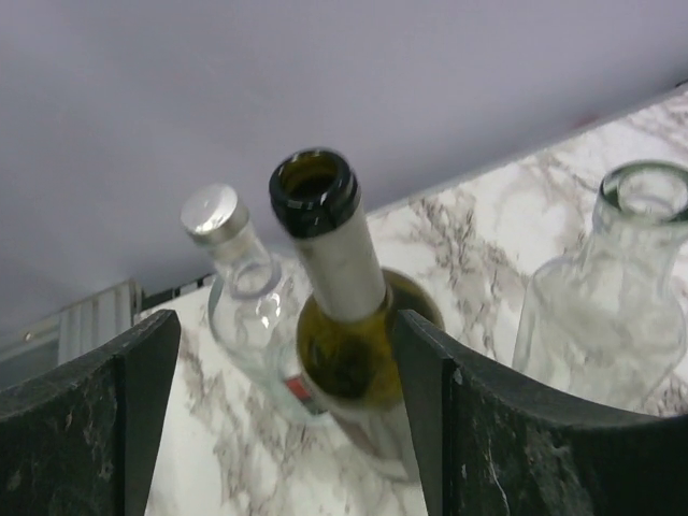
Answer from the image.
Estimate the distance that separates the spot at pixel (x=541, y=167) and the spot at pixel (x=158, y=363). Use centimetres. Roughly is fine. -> 48 centimetres
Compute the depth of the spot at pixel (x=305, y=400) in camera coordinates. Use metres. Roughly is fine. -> 0.34 metres
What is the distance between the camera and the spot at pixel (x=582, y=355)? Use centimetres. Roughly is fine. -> 21 centimetres
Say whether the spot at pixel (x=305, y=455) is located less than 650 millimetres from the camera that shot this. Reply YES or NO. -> YES
